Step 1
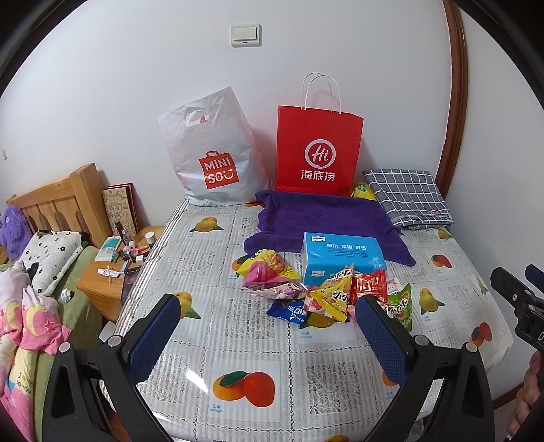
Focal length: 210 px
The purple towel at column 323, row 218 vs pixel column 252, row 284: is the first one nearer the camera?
no
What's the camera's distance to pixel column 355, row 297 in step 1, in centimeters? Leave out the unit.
30.4
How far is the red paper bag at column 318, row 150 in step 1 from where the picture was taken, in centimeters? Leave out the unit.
50.7
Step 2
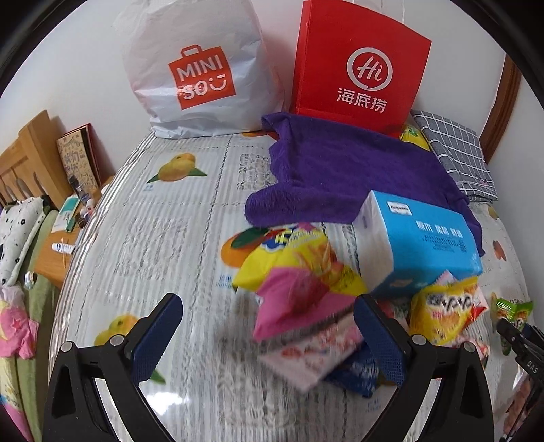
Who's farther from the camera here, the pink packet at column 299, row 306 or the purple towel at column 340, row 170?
purple towel
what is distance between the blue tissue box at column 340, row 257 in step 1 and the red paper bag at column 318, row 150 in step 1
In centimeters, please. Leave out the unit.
30.7
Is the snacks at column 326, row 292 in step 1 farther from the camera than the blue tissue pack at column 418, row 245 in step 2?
yes
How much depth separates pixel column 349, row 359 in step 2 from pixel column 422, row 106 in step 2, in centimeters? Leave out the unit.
23.3
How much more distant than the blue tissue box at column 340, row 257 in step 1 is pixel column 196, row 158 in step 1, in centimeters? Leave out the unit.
14.4
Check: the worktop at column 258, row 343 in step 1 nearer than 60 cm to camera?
yes
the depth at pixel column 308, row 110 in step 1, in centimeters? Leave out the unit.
44.3
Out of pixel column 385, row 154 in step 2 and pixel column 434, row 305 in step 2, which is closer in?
pixel column 434, row 305 in step 2
